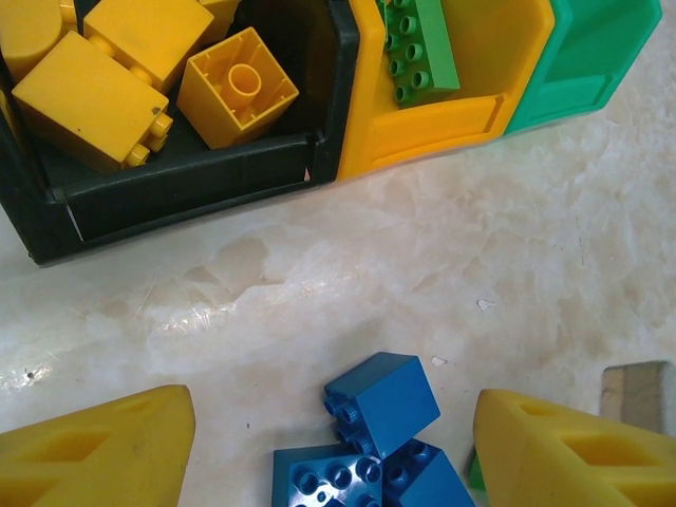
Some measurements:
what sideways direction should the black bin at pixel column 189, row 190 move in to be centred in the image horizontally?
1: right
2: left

1: right

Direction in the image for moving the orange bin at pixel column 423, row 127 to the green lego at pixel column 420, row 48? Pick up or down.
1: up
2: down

1: up

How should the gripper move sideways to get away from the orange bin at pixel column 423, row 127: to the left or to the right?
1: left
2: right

1: left

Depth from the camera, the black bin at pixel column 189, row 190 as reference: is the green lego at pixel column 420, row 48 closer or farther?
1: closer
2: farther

2: farther

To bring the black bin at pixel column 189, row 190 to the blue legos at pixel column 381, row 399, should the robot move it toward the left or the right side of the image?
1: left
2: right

2: right

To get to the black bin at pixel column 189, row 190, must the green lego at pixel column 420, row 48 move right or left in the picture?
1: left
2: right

1: left

